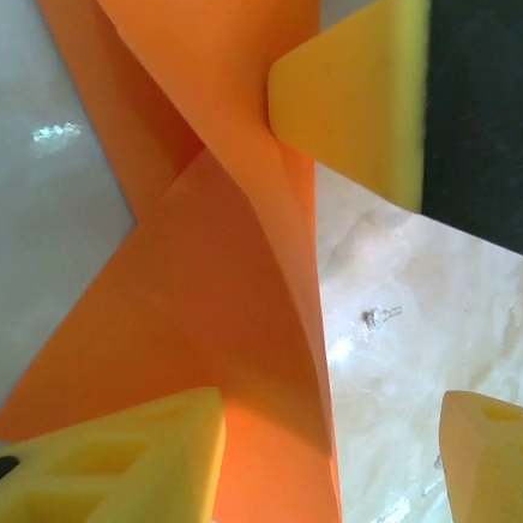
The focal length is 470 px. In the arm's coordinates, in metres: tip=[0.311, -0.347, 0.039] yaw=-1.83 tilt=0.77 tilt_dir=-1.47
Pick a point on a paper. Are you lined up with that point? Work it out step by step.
Paper: at (229, 247)
Spot straight below the gripper: (272, 373)
Error right in the picture ≈ -0.008 m
Error up in the picture ≈ 0.031 m
Picture right, in the arm's axes = (cos(yaw), sin(yaw)) = (cos(-1.83), sin(-1.83)) = (-0.256, -0.967)
Picture up, in the arm's axes = (-sin(yaw), cos(yaw)) = (0.967, -0.256)
Move = error right × picture right + error up × picture up = -0.008 × (-0.256, -0.967) + 0.031 × (0.967, -0.256) = (0.032, 0.000) m
New position = tip + move = (0.311, -0.347) + (0.032, 0.000) = (0.343, -0.347) m
Distance to move = √(0.032² + 0.000²) = 0.032 m
Lined up (within 0.02 m)? 0.032 ≥ 0.02, so no
